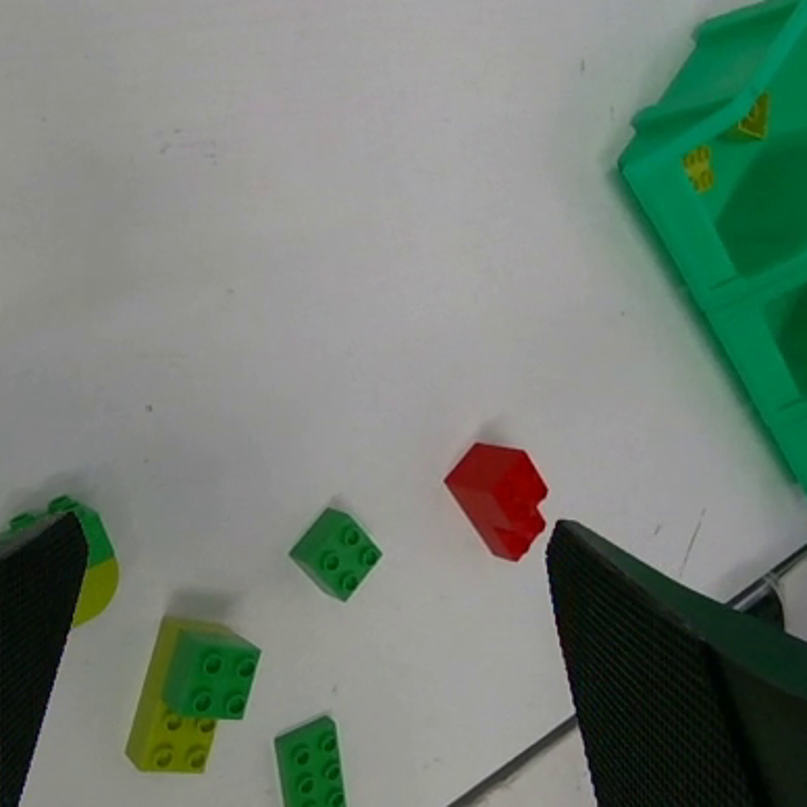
1. If a gripper meant to grasp the leftmost of the yellow-green lego at <169, 741> or the red lego at <498, 485> in the image slipped onto the other one, which did it end up grasping?
the red lego
2. Going to the yellow-green lego at <169, 741> and then back again, does the gripper move rightward first, in the camera's view?
no
3. If this picture were rotated 90 degrees clockwise, which of the yellow-green lego at <169, 741> or the red lego at <498, 485> would be further left?
the yellow-green lego
4. Cropping in from just one edge, from which edge, bottom or top, would the dark green lego at <335, 552> survive longer than the yellow-green lego at <169, 741>?
bottom
5. Which would survive longer if the image were gradually cropped from the right: the red lego at <498, 485> or the dark green lego at <335, 552>?
the dark green lego
